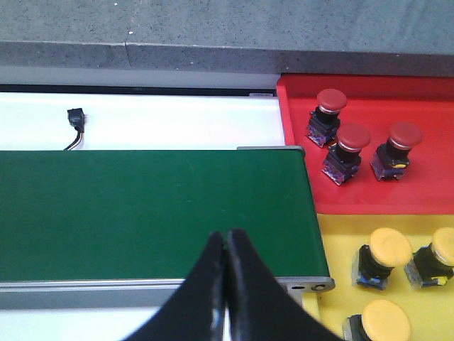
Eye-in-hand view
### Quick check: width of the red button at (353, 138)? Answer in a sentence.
Measured across, the red button at (353, 138) comes to 0.036 m.

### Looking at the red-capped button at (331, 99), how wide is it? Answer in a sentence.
A grasp on the red-capped button at (331, 99) requires a jaw opening of about 0.035 m.

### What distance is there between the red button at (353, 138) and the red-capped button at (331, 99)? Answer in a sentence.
Taking depth into account, the red button at (353, 138) and the red-capped button at (331, 99) are 0.067 m apart.

